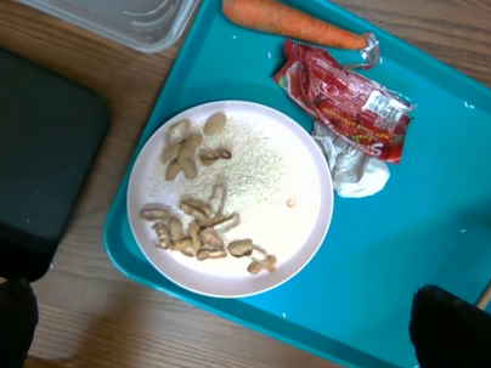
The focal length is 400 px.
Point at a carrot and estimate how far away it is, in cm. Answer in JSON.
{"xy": [252, 9], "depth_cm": 31.8}
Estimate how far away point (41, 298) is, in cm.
39.3
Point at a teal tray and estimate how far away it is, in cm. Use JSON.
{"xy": [433, 232], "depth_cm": 39.4}
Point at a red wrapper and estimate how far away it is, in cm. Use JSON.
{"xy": [346, 100], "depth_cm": 34.7}
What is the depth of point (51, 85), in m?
0.348
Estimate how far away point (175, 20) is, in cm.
33.4
